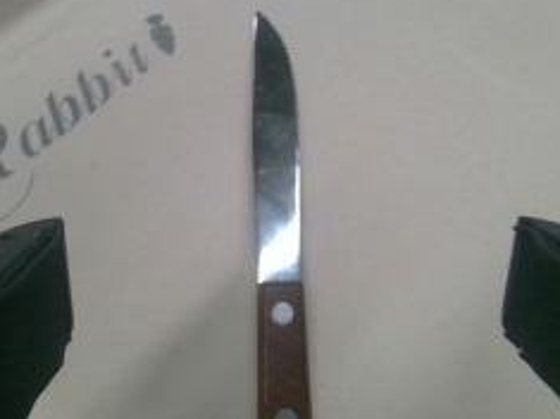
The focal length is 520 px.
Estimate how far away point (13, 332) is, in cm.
7.2
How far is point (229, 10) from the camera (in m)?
0.20
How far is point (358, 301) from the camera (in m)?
0.15
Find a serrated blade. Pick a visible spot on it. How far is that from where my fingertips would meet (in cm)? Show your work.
Where the fingertips would meet: at (278, 246), depth ≈ 11.4 cm
Serrated blade: at (277, 144), depth ≈ 17.4 cm
Forward = object depth − fingertip depth = 17.4 − 11.4 = 6.0 cm
Right of the fingertips ≈ 0.5 cm
Down from the fingertips ≈ -3.0 cm
Total distance = √(forward² + right² + down²) = √(6.0² + 0.5² + (-3.0)²) = 6.7 cm
